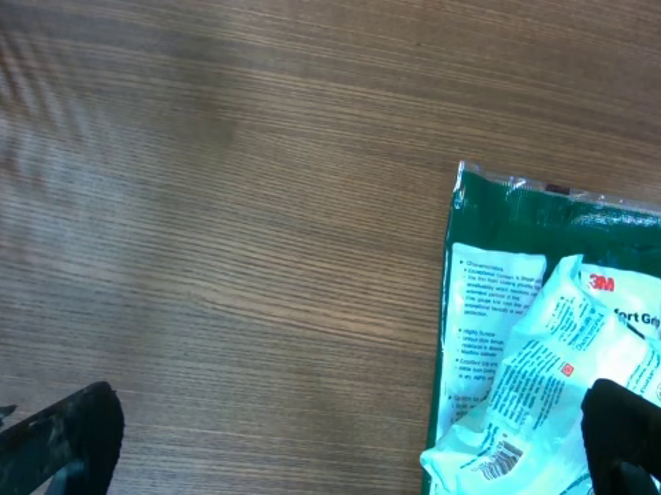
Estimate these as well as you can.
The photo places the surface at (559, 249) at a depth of 242 mm.
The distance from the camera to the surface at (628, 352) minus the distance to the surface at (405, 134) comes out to -59 mm.
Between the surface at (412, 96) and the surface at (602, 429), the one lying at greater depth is the surface at (412, 96).
